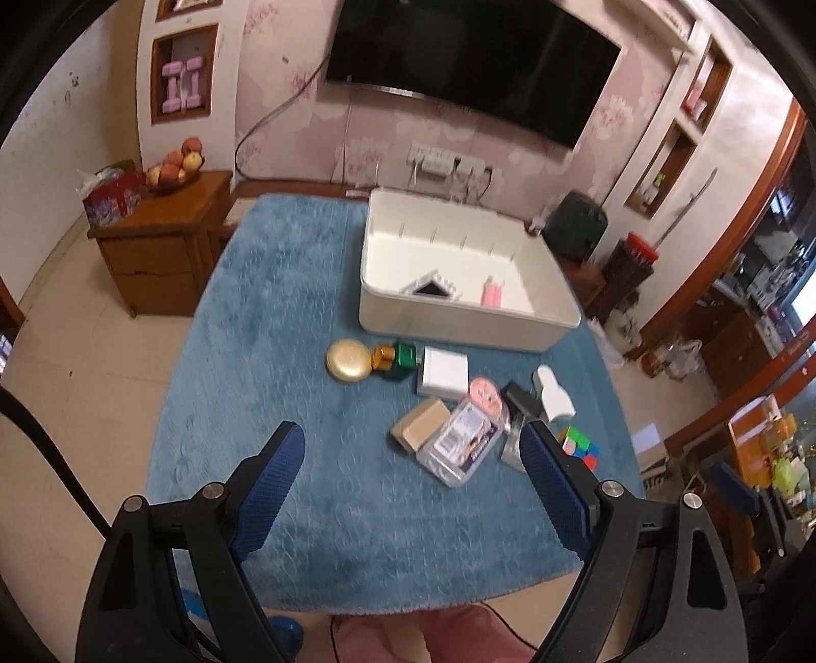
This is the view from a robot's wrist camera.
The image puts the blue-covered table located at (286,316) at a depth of 14.7 inches.
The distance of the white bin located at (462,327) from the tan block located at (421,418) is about 5.4 inches.
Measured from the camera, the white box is 13.9 inches away.
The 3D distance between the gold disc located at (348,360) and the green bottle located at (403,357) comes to 2.4 inches.
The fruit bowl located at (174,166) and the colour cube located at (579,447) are 49.2 inches apart.
